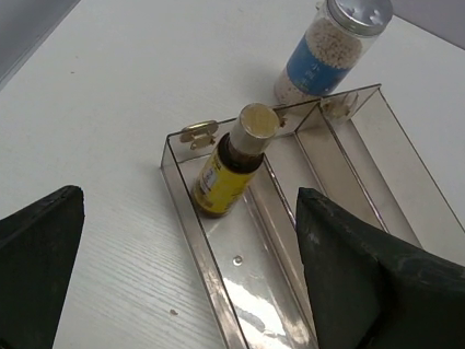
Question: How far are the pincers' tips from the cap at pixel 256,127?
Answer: 14.7 cm

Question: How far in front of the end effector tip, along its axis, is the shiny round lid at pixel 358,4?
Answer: 25.2 cm

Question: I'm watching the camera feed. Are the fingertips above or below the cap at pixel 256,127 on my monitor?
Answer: below

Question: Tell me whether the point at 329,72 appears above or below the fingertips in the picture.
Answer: above

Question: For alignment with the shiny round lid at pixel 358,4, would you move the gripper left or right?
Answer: right

